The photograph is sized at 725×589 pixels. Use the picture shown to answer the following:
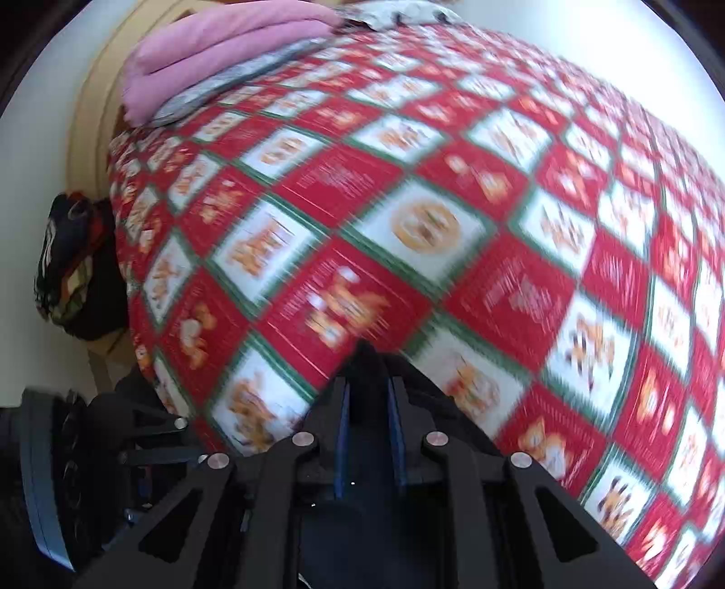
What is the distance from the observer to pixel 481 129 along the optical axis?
0.271 meters

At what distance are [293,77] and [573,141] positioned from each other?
1.727 feet

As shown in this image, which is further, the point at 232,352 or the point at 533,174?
the point at 533,174

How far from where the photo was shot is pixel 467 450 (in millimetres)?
70

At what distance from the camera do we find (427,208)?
0.726ft

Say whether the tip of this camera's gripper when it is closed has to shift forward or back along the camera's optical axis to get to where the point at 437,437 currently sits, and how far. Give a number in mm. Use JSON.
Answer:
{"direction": "back", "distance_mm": 53}

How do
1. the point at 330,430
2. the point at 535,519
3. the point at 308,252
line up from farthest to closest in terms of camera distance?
the point at 308,252
the point at 330,430
the point at 535,519

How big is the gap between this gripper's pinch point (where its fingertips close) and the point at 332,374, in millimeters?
57

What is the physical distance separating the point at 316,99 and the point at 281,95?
92mm

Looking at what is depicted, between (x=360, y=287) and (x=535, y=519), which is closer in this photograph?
(x=535, y=519)

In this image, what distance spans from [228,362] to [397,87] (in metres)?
0.444

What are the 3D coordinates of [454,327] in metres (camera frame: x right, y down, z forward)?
(0.061, 0.011, 0.186)

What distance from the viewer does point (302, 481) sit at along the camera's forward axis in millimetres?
63

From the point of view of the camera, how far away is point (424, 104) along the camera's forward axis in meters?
0.301

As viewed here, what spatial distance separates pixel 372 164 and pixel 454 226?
0.106 meters

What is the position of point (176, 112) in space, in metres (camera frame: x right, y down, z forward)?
(-0.396, -0.416, 0.364)

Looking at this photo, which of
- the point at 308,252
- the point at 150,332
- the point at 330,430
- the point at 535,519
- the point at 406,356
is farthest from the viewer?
the point at 150,332

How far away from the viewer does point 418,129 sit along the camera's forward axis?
270 mm

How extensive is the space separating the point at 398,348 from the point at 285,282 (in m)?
0.101

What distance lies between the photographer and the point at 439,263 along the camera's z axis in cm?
20.3

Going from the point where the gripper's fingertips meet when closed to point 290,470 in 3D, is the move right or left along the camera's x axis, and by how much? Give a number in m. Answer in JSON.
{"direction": "left", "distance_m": 0.021}

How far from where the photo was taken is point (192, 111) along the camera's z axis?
40.2cm

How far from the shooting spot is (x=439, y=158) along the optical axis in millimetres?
247

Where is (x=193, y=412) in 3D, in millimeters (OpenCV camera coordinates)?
(-154, 90, 203)

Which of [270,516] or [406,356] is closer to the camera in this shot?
[270,516]

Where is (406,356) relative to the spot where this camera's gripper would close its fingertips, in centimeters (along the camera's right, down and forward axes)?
(2.6, -0.7, 5.4)

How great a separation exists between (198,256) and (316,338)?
16.0 cm
